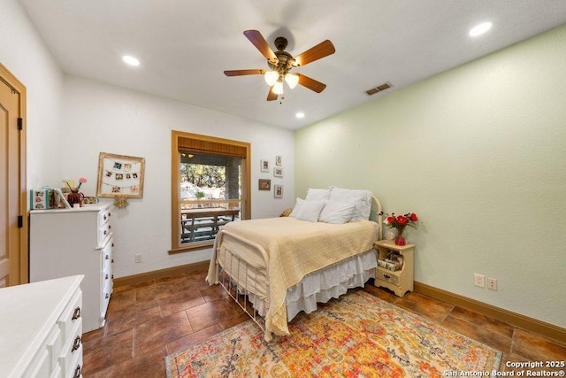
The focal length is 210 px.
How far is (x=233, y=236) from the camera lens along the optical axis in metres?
2.29

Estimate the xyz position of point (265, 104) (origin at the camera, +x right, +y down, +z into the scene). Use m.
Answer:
(-0.27, -1.32, 3.25)

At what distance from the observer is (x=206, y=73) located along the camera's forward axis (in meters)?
2.43

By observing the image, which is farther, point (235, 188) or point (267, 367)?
point (235, 188)

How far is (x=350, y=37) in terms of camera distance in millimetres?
1885

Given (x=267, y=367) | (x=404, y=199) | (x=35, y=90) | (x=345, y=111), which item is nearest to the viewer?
(x=267, y=367)

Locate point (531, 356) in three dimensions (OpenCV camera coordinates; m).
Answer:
(1.89, 1.27, 1.58)

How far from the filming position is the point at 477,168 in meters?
2.18

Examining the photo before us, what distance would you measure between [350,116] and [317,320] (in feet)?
9.72

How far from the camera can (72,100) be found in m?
2.46

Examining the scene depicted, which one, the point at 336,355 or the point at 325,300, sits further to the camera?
the point at 325,300

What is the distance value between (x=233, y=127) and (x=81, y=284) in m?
2.82

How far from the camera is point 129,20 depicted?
5.60 feet

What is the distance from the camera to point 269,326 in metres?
1.66

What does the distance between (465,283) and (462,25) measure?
98.2 inches

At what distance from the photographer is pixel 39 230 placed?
172cm

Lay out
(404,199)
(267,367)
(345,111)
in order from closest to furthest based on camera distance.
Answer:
1. (267,367)
2. (404,199)
3. (345,111)

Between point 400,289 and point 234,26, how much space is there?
10.5 ft

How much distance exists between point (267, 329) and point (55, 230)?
196cm

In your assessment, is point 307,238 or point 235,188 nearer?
point 307,238

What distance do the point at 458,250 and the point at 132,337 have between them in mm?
3321

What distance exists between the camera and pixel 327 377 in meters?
1.41

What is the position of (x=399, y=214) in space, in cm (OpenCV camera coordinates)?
(158, 35, 283)
